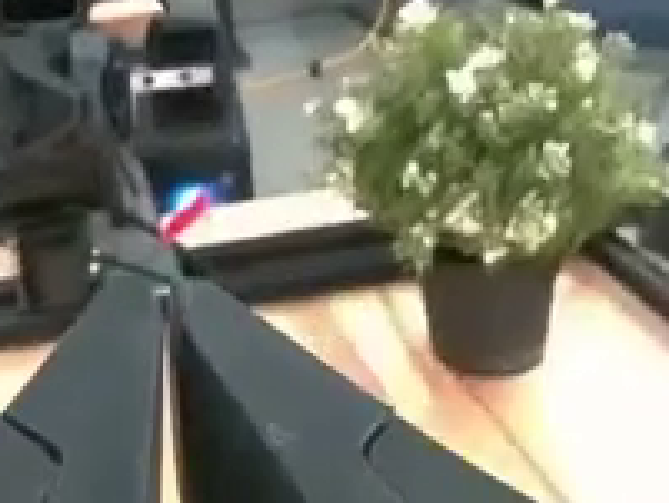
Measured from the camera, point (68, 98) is 49.9 cm away.
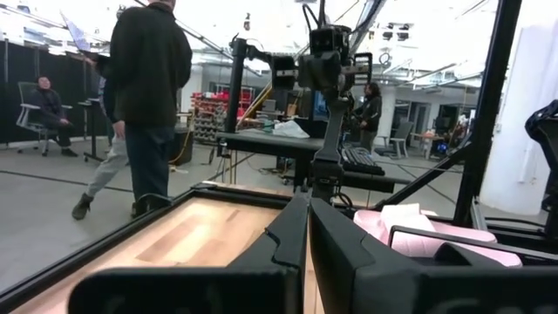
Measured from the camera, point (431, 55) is 445.1 cm away.
